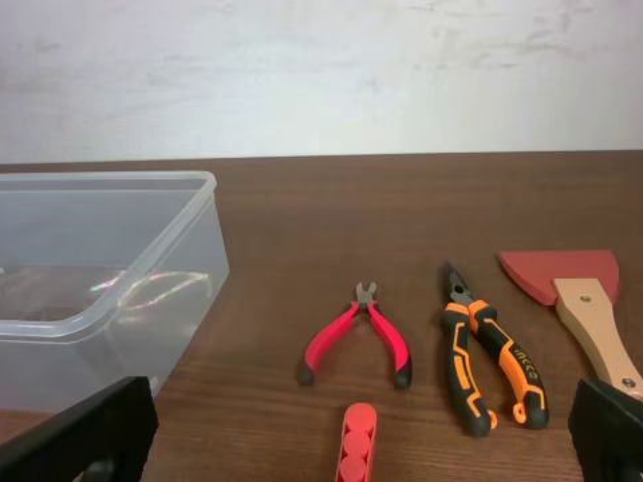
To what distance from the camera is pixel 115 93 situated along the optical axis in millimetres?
668

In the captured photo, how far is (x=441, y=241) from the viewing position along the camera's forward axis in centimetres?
42.3

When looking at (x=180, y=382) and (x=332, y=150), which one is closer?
(x=180, y=382)

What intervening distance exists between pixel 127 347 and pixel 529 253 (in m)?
0.324

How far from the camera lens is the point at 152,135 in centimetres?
69.6

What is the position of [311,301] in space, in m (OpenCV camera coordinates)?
(-0.008, 0.052, 0.375)

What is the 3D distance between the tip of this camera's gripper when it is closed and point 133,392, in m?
0.046

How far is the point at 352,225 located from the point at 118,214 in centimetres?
22.5

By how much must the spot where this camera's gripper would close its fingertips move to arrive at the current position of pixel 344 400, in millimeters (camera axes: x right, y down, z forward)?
(8, 71, 192)

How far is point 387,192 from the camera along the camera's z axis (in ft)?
1.720

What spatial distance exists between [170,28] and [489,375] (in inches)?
22.80

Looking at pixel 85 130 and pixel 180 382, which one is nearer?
pixel 180 382

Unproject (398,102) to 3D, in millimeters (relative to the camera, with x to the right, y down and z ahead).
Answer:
(105, -187, 579)

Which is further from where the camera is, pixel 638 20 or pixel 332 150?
pixel 332 150

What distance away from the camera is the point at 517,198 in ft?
1.555

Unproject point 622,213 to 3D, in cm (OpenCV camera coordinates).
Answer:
(31.1, -2.8, 42.2)

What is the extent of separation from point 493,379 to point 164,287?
0.763 feet

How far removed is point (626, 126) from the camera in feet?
1.735

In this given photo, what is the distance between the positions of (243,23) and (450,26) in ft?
0.869

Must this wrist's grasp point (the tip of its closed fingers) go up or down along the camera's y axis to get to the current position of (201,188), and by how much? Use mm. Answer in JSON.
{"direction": "up", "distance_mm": 76}

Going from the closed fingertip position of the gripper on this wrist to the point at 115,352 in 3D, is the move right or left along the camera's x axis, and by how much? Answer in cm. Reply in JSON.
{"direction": "left", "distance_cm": 12.9}

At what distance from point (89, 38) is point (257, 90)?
24.7cm

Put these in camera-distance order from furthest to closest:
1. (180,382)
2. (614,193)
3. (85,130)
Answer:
(85,130) > (614,193) > (180,382)

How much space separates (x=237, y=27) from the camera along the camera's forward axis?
574 millimetres

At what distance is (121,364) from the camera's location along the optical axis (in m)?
0.274

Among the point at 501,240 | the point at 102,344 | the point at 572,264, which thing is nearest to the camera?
the point at 102,344

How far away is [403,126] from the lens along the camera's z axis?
0.596 meters
